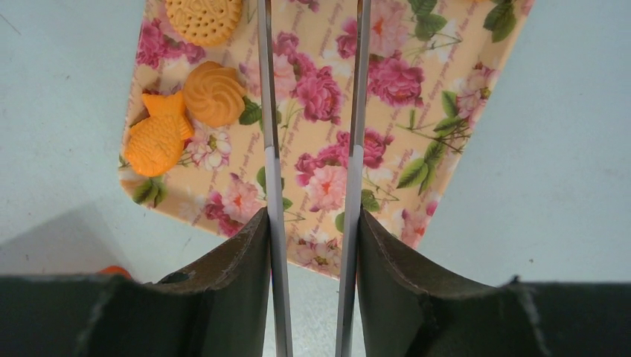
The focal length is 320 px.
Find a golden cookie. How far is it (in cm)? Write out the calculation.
Position in the image: (205, 18)
Edge pixels: (171, 23), (237, 23)
Span in pixels = 237 - 171 = 66 px
Real span ≈ 4.2 cm
Distance from the camera = focal length * real span / span in pixels = 320 * 4.2 / 66 = 20.4 cm
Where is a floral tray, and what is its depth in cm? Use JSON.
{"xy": [441, 41], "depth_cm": 19.0}
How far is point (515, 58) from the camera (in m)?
0.192
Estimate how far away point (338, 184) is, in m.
0.221
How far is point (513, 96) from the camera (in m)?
0.198
